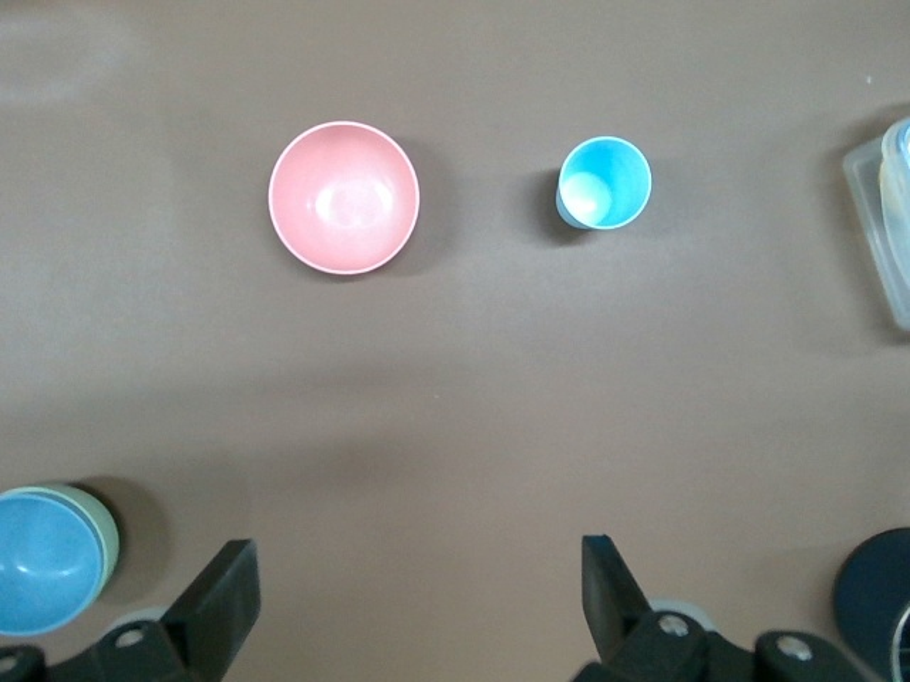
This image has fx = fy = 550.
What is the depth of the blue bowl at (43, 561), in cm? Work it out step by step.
Physical size ≈ 12.2 cm
Opposite edges: (51, 499), (51, 630)
Size in pixels = 630 − 499 = 131 px
Depth = focal length × physical size ÷ size in pixels = 550 × 12.2 ÷ 131 = 51.2 cm
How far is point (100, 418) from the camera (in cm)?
56.0
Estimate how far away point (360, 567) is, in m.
0.57
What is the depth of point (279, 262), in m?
0.54
